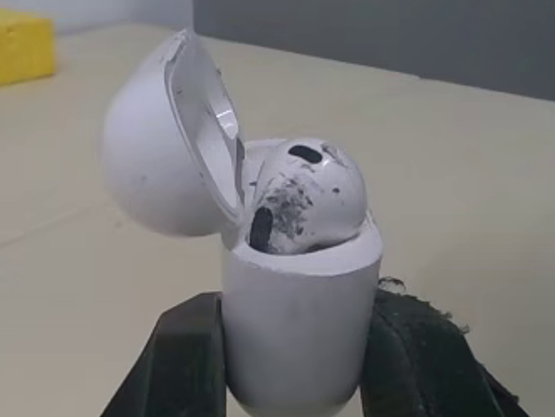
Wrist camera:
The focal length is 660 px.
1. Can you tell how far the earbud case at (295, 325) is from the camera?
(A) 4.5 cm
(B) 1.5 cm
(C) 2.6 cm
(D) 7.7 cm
D
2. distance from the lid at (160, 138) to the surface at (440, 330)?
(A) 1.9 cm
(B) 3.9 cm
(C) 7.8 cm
B
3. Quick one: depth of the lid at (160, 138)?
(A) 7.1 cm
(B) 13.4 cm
A
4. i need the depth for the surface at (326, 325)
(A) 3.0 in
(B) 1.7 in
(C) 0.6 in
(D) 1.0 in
A
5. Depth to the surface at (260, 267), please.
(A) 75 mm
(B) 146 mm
A
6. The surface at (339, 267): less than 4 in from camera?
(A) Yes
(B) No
A
